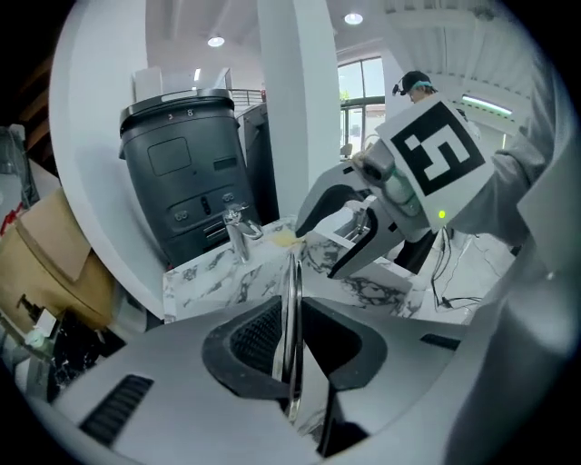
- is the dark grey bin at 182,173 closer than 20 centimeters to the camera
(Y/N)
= N
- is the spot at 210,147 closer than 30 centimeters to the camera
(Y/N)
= N
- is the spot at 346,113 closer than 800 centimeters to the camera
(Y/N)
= Y
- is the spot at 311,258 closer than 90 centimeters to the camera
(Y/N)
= Y
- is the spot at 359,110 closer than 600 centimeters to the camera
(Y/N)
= Y
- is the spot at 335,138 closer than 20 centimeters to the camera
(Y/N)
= N
